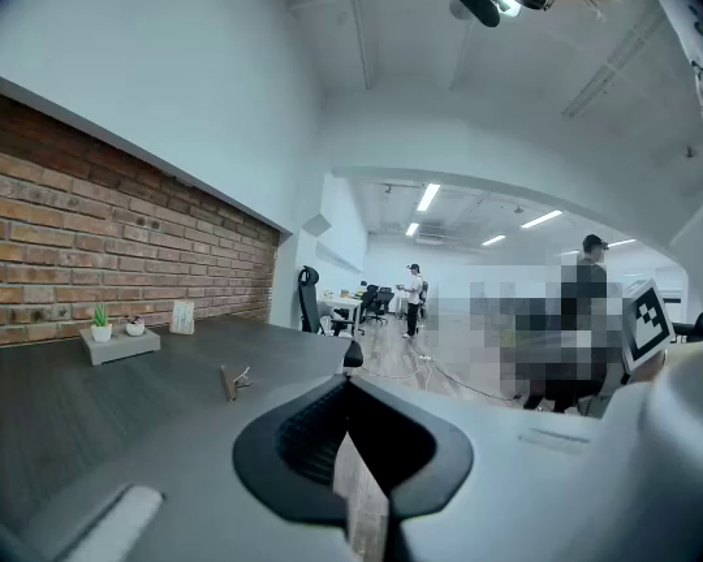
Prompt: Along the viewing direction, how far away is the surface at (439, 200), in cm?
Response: 368.9 centimeters or so.

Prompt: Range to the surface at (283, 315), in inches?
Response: I'd say 63.5 inches.

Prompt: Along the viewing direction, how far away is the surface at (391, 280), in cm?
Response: Approximately 492.5 centimeters.

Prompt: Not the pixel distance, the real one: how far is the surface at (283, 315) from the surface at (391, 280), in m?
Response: I get 3.684 meters.

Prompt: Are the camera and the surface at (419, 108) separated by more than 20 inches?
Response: Yes

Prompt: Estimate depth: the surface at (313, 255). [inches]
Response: That's 76.4 inches.

